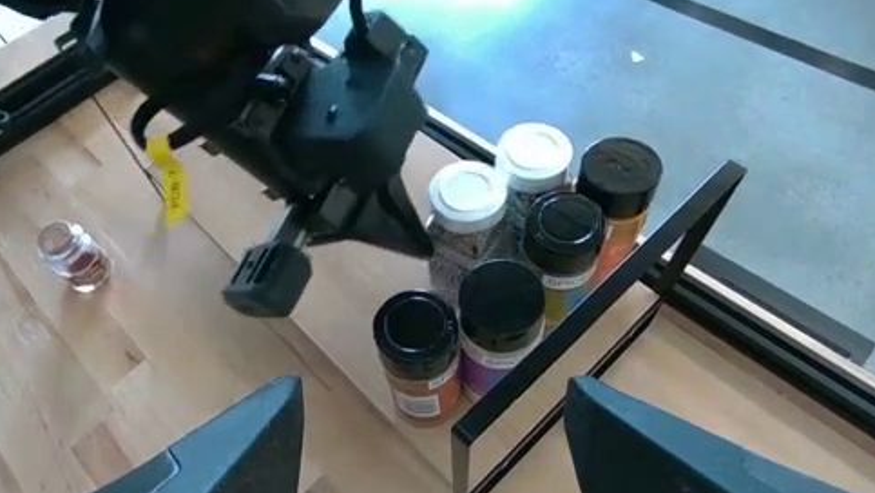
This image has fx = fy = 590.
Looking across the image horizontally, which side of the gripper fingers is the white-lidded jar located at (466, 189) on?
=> right
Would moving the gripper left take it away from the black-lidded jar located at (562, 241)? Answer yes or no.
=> yes
